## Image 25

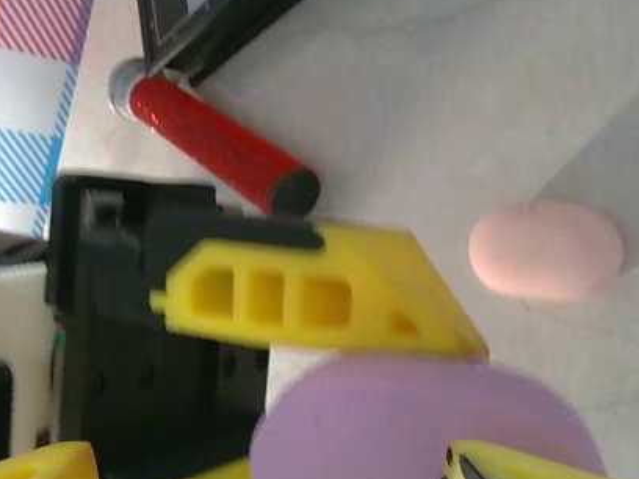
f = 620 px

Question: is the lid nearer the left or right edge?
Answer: Right.

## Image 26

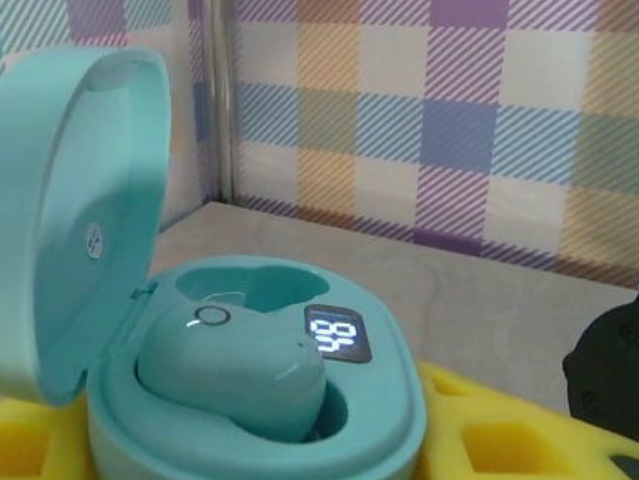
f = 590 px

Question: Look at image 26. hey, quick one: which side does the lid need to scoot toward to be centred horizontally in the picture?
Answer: Right.

